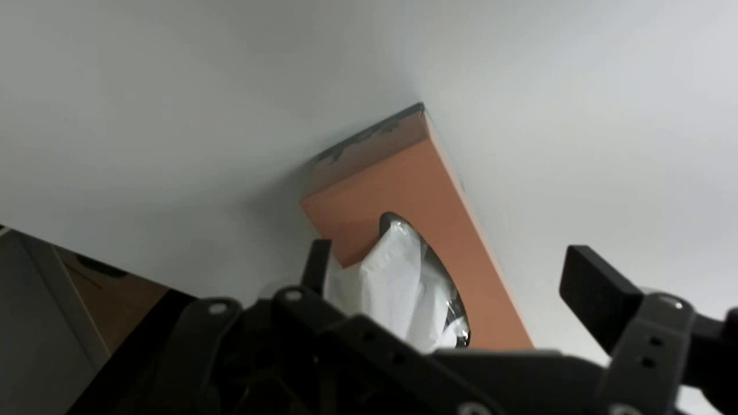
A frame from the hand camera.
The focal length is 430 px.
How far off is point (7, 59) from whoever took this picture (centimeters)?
42.5 centimeters
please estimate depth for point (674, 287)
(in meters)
0.495 meters
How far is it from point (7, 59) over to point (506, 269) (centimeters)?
56.7 centimeters
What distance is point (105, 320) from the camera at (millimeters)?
1822 millimeters
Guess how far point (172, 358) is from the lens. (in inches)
3.5 inches
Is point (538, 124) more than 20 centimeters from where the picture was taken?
yes
